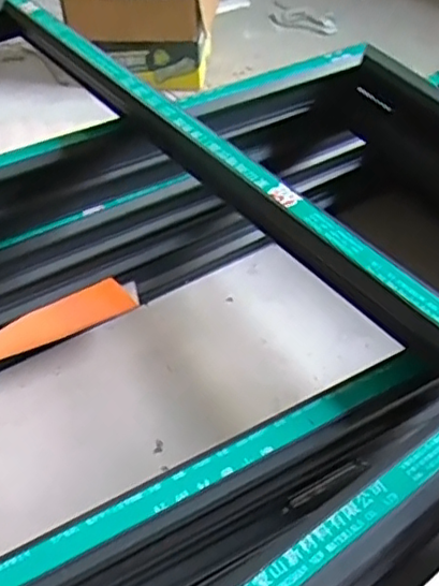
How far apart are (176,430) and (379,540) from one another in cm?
61.9

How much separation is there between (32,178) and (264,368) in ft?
1.607

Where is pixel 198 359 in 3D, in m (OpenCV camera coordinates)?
(-0.036, 0.111, 1.118)

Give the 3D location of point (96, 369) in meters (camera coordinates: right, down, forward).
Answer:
(-0.201, 0.125, 1.086)

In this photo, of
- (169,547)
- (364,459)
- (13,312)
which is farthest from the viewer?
(13,312)

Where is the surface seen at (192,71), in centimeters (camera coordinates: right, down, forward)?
(-6.7, -55.2, 166.5)

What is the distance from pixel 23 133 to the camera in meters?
1.527

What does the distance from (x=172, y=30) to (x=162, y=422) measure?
1.004m

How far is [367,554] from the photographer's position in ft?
1.365

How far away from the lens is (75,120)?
159.7cm

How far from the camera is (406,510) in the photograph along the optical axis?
0.426 meters

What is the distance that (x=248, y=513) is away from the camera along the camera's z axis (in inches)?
21.46

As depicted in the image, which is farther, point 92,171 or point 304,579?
point 92,171

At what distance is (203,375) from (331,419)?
0.561 meters

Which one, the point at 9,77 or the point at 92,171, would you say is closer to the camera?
the point at 92,171

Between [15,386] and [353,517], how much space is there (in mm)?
773

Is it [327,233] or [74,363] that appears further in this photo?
[74,363]

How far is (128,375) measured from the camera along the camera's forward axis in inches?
42.83

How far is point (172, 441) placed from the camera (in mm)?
999

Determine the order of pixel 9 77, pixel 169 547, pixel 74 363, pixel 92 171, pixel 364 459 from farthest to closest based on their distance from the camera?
1. pixel 9 77
2. pixel 74 363
3. pixel 92 171
4. pixel 364 459
5. pixel 169 547

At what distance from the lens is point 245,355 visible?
112.6 cm

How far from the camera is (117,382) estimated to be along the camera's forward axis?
1.075 meters

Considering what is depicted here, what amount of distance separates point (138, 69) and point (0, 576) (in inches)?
56.96
